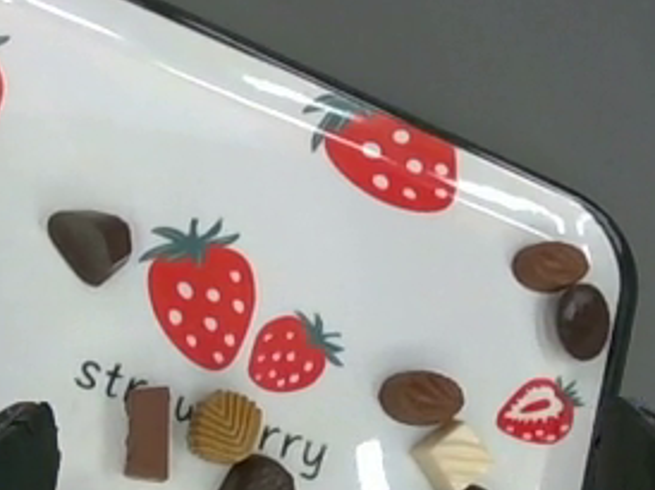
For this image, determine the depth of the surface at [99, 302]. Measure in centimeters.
37.8
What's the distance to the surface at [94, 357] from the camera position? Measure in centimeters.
37.0
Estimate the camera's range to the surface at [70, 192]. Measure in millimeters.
387
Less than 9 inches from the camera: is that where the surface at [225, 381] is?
Nope
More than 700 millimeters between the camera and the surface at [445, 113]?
Nope
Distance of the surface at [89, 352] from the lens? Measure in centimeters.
37.0
